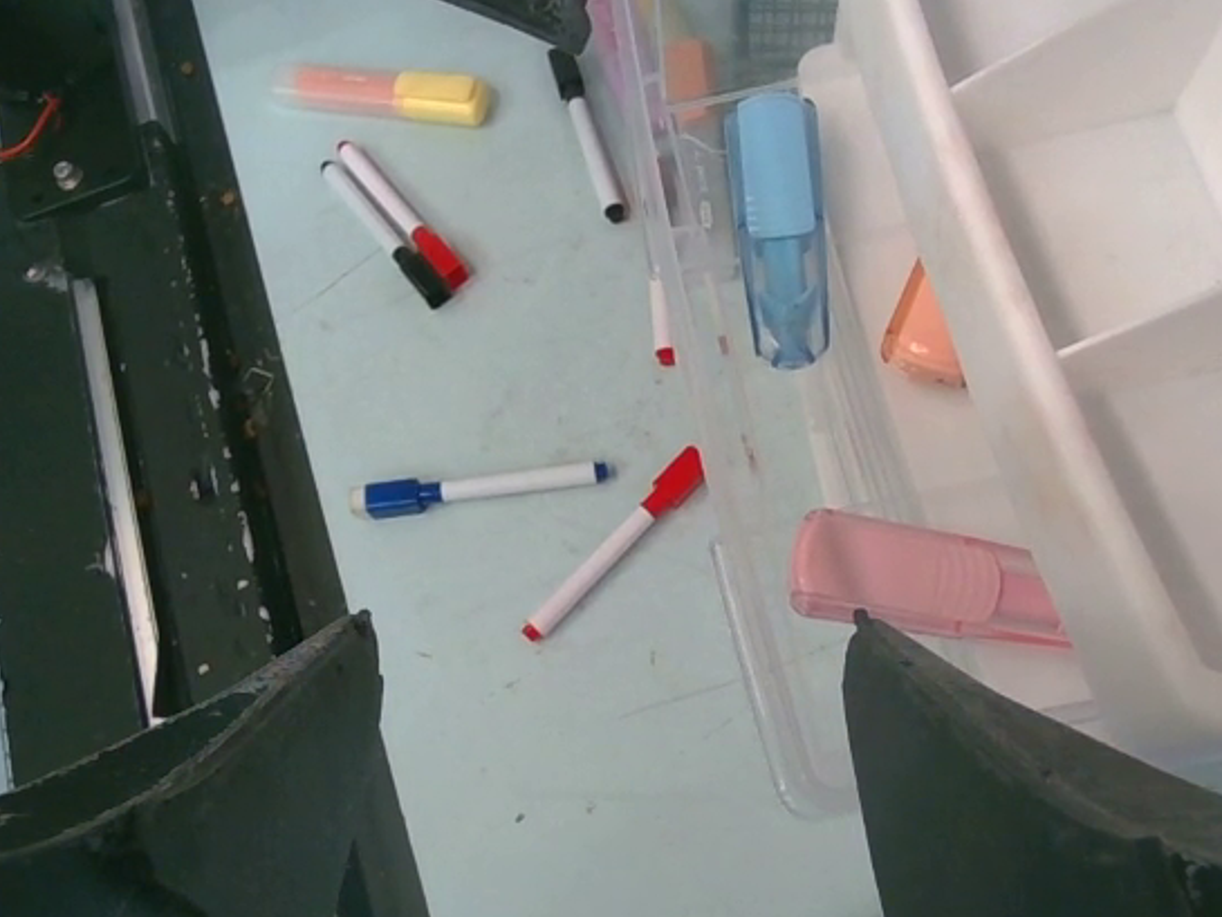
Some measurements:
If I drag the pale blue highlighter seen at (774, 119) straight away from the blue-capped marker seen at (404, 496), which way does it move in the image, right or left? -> right
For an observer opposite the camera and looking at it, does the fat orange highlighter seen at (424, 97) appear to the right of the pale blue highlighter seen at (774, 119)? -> yes
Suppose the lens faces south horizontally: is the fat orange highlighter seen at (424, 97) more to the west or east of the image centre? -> east
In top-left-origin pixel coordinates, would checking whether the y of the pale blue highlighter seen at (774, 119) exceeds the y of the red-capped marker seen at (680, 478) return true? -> no
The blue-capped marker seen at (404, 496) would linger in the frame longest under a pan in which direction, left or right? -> left
